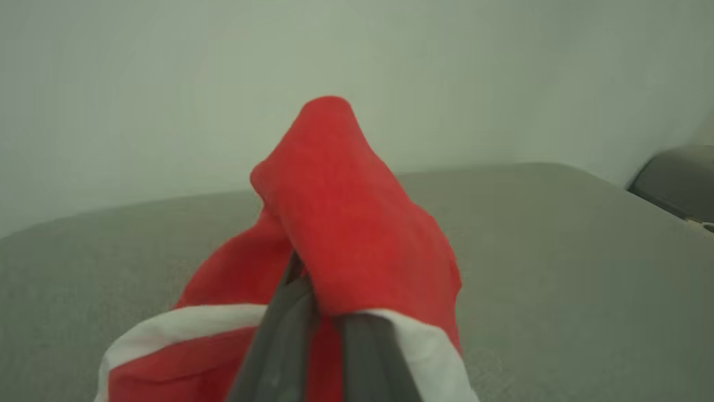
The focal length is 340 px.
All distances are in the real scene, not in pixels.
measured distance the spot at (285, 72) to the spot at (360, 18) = 10 centimeters
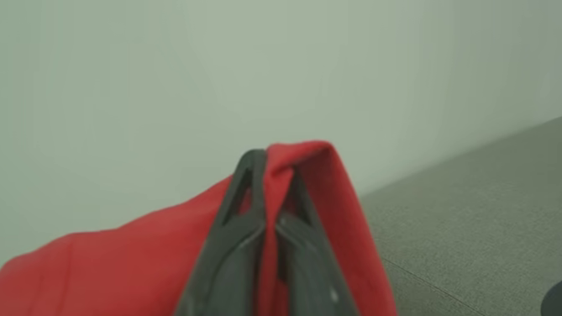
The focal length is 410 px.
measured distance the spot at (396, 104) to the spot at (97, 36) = 54 centimeters
